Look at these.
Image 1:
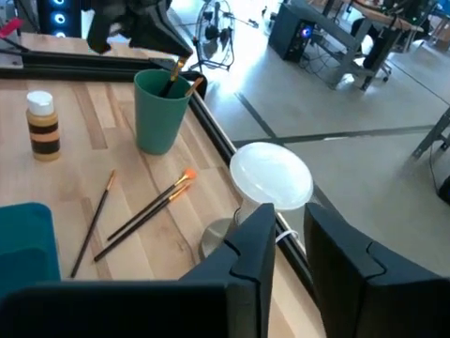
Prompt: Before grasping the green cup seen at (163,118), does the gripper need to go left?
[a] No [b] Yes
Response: b

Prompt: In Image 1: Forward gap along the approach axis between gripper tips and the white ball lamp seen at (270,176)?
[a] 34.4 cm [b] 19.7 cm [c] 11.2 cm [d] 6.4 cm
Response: b

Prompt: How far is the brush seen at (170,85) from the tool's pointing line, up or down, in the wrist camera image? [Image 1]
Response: 0.4 cm up

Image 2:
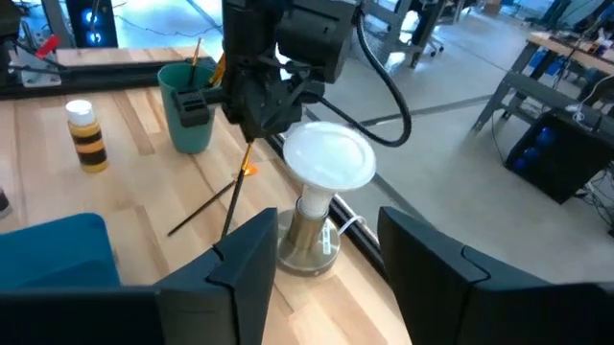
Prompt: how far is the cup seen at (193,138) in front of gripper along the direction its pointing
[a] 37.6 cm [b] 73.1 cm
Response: a

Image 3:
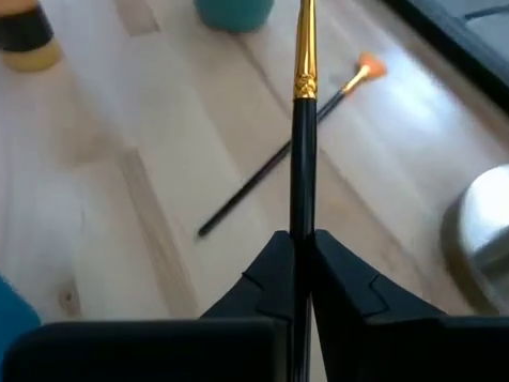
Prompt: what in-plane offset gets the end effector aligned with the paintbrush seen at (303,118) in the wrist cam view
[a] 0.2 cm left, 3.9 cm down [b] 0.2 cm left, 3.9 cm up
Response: b

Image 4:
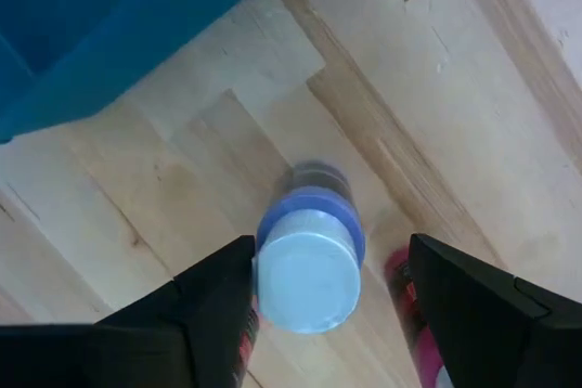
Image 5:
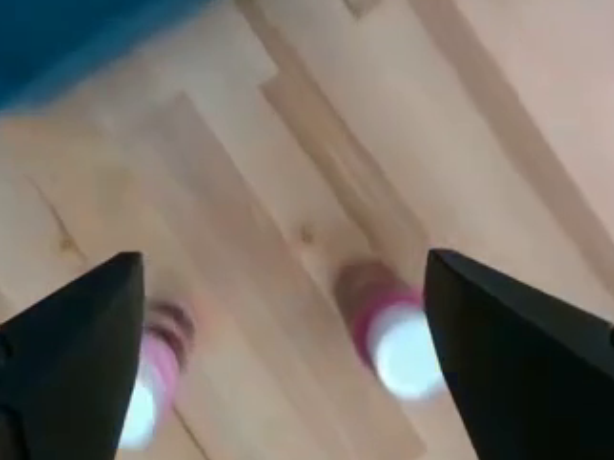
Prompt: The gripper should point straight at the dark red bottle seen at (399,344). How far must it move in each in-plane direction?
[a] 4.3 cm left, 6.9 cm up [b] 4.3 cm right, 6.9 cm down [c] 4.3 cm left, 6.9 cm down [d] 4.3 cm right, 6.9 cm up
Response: b

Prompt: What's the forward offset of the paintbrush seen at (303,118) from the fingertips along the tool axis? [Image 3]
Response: 1.0 cm

